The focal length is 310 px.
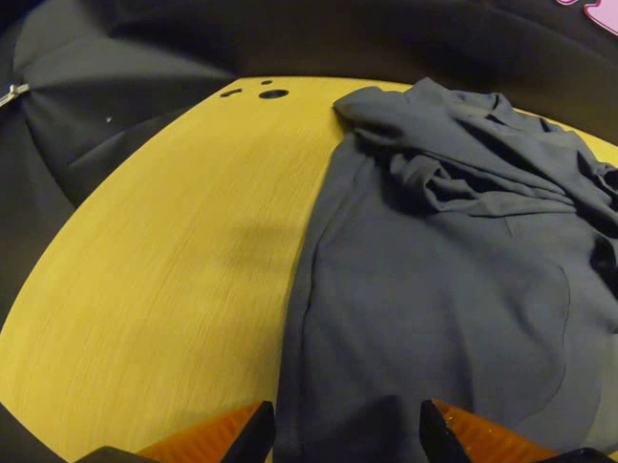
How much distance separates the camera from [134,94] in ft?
1.871

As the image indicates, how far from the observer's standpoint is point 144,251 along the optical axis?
24.9 cm

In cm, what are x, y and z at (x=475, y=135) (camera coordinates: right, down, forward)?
(18.1, -13.2, 29.6)

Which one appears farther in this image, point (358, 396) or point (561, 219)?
point (561, 219)

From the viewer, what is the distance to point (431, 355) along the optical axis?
0.152m

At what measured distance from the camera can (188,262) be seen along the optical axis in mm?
234

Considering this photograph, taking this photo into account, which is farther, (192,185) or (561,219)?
(192,185)

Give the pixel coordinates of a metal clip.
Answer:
[10,97]

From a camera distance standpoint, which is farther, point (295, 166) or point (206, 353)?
point (295, 166)

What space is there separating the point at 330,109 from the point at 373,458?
48.8 centimetres

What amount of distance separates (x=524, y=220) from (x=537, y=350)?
138 mm

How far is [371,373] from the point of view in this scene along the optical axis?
149mm

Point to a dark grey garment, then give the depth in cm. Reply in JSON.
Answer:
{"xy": [446, 303], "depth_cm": 17.9}

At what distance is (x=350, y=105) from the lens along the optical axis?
35.3cm

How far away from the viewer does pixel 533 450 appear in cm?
5.6

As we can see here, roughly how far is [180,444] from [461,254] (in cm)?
22.1

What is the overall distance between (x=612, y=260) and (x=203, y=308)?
34.3cm

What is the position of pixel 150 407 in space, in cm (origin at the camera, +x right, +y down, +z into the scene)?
(-10.8, 12.0, 14.7)

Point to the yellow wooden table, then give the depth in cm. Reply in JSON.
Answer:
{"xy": [169, 284], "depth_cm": 22.0}

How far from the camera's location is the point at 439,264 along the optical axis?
204 mm
